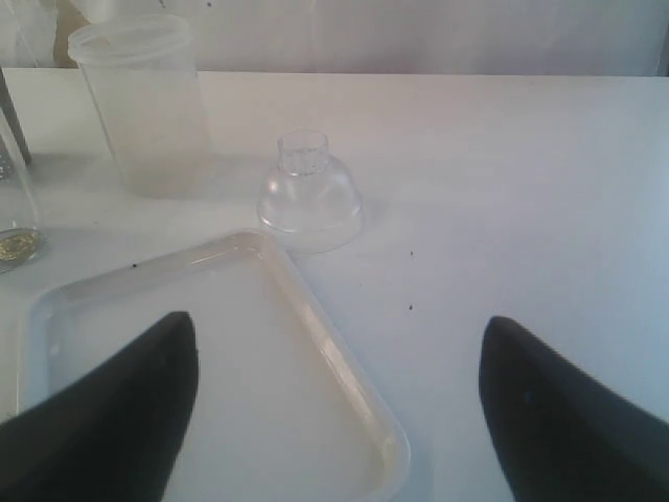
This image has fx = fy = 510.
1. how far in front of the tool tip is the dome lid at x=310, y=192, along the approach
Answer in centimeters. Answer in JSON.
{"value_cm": 27.5}
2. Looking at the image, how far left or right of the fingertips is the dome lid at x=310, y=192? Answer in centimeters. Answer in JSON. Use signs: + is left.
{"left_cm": 1.5}
